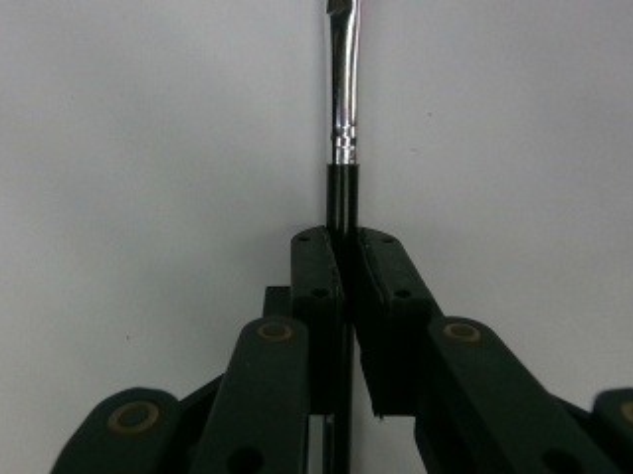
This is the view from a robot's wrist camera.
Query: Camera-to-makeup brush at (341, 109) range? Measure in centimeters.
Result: 10
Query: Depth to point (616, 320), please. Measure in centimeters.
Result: 12
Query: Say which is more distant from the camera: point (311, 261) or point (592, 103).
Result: point (592, 103)
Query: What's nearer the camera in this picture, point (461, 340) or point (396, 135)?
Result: point (461, 340)
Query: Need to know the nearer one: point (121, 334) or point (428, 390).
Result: point (428, 390)
